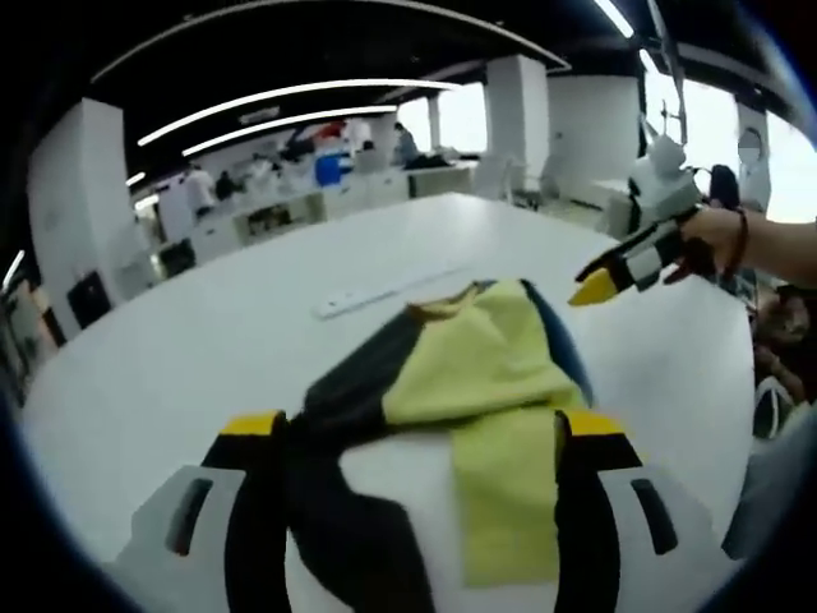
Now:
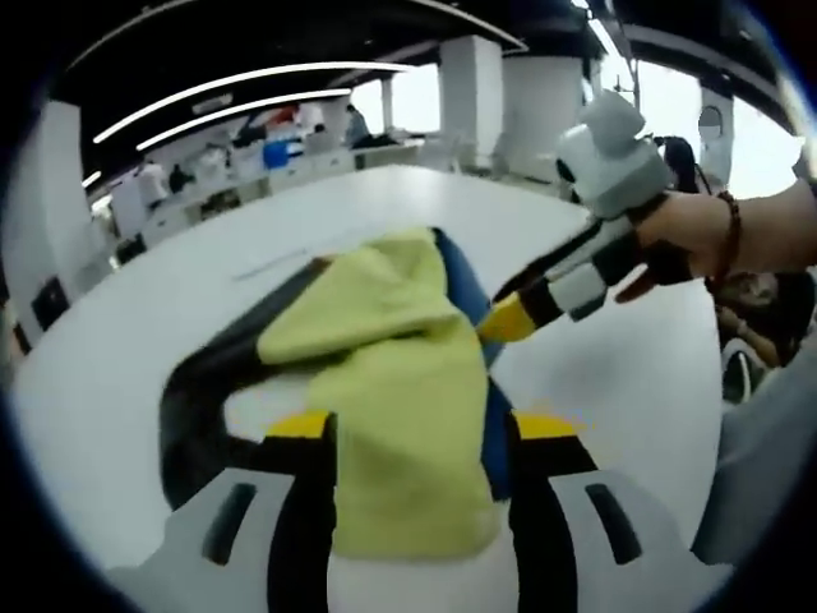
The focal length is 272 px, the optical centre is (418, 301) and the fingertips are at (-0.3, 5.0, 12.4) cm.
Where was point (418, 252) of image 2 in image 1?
[522, 313]
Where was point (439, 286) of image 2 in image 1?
[544, 349]
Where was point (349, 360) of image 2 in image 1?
[481, 426]
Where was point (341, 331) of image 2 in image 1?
[473, 398]
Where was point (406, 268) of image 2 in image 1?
[512, 330]
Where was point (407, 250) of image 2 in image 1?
[513, 312]
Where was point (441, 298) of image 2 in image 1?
[552, 365]
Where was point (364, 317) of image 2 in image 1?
[493, 384]
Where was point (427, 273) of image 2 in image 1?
[531, 336]
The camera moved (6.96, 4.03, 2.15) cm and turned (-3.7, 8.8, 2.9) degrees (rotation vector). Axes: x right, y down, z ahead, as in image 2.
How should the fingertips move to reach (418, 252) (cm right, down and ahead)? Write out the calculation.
Match in image 1: (522, 313)
Lens distortion: too large to triangulate
Depth ≈ 29.1 cm
Right of the camera = (x - centre x) · depth / focal length = (418 - 418) · 29.1 / 272 = 0.0 cm
Down from the camera = (y - centre y) · depth / focal length = (252 - 301) · 29.1 / 272 = -5.2 cm
Offset = (right, down, depth) - fingertips = (0.0, -5.2, 29.1) - (-0.3, 5.0, 12.4) = (0.3, -10.2, 16.7) cm
Is that point where the fingertips would close? no
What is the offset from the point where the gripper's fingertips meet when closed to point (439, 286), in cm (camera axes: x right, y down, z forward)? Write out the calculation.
Match in image 1: (544, 349)
Lens distortion: too large to triangulate
Depth ≈ 25.5 cm
Right of the camera = (x - centre x) · depth / focal length = (439 - 418) · 25.5 / 272 = 2.0 cm
Down from the camera = (y - centre y) · depth / focal length = (286 - 301) · 25.5 / 272 = -1.4 cm
Offset = (right, down, depth) - fingertips = (2.0, -1.4, 25.5) - (-0.3, 5.0, 12.4) = (2.3, -6.4, 13.1) cm
Is that point where the fingertips would close? no
